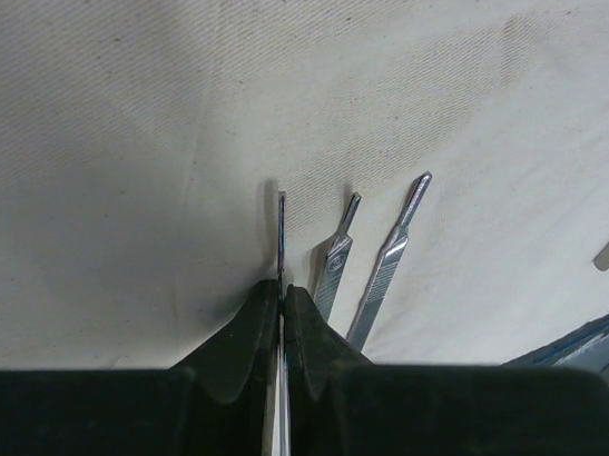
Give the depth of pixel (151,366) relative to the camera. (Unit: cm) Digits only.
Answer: 14.3
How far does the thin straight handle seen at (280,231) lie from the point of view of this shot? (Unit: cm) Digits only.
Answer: 12.5
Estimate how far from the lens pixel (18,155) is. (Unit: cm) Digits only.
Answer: 7.8
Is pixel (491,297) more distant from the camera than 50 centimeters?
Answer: No.
